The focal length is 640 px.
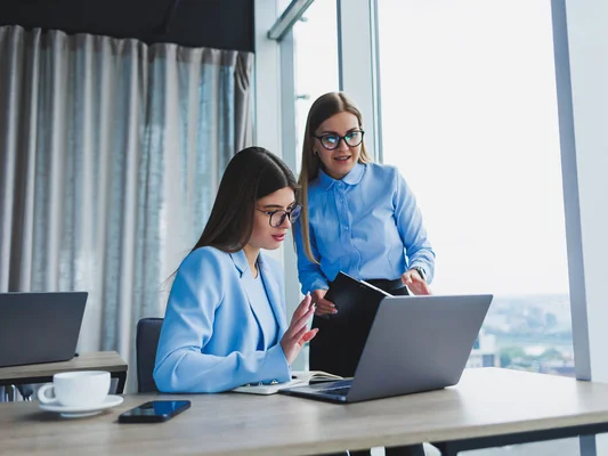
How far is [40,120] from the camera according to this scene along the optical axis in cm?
387

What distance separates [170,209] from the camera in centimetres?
404

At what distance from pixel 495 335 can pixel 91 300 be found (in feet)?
8.69

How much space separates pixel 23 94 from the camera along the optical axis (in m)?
3.87

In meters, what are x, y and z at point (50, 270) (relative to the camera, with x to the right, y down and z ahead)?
(-1.48, 0.25, 3.74)

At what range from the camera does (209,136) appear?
4.17 meters

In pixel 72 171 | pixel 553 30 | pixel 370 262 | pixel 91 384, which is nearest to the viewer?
pixel 91 384

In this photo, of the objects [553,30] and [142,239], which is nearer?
[553,30]

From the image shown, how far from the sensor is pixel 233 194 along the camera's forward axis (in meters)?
1.52

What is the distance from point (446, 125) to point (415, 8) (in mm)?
583

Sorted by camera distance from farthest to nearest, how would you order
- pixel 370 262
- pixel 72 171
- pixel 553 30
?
pixel 72 171
pixel 370 262
pixel 553 30

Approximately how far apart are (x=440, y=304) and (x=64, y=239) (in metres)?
3.19

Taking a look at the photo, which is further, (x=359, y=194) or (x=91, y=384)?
(x=359, y=194)

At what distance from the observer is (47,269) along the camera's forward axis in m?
3.75

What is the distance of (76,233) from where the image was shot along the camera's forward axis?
12.6 ft

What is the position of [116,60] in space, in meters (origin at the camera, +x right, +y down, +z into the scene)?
(-1.19, -1.06, 4.06)

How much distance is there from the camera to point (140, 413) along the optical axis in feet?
3.32

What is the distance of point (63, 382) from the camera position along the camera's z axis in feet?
3.43

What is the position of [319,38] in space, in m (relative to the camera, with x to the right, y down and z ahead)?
(0.09, -1.07, 3.58)

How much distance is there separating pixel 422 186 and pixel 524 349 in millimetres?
838

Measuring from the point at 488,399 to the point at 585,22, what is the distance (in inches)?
40.0

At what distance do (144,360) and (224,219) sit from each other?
2.51ft

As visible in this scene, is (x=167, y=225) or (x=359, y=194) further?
(x=167, y=225)
